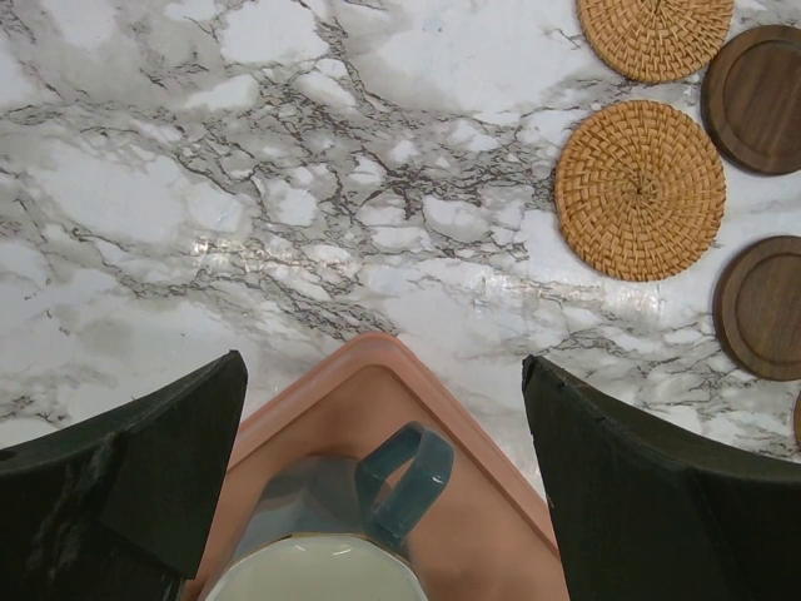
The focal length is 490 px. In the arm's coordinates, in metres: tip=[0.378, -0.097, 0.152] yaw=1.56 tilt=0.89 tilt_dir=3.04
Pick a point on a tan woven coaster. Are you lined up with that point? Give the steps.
Tan woven coaster: at (641, 182)
Spot straight below the gripper: (369, 346)
Offset right in the picture ≈ 0.162 m
Offset up in the picture ≈ 0.094 m
Picture right, in the arm's axes = (cos(yaw), sin(yaw)) = (cos(1.56), sin(1.56)) = (0.011, 1.000)
Picture up, in the arm's axes = (-sin(yaw), cos(yaw)) = (-1.000, 0.011)
Move = offset right × picture right + offset up × picture up = 0.162 × (0.011, 1.000) + 0.094 × (-1.000, 0.011) = (-0.092, 0.163) m
Goal = tip + move = (0.378, -0.097) + (-0.092, 0.163) = (0.286, 0.066) m
Distance to move = √((-0.092)² + 0.163²) = 0.187 m
Lined up (within 0.02 m)? 0.187 ≥ 0.02, so no
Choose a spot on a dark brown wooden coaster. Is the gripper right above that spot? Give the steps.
Dark brown wooden coaster: at (752, 84)
Spot straight below the gripper: (369, 346)
Offset right in the picture ≈ 0.232 m
Offset up in the picture ≈ 0.154 m
Picture right, in the arm's axes = (cos(yaw), sin(yaw)) = (cos(1.56), sin(1.56)) = (0.011, 1.000)
Picture up, in the arm's axes = (-sin(yaw), cos(yaw)) = (-1.000, 0.011)
Move = offset right × picture right + offset up × picture up = 0.232 × (0.011, 1.000) + 0.154 × (-1.000, 0.011) = (-0.151, 0.234) m
Goal = tip + move = (0.378, -0.097) + (-0.151, 0.234) = (0.227, 0.137) m
Distance to move = √((-0.151)² + 0.234²) = 0.278 m
Lined up (within 0.02 m)? 0.278 ≥ 0.02, so no
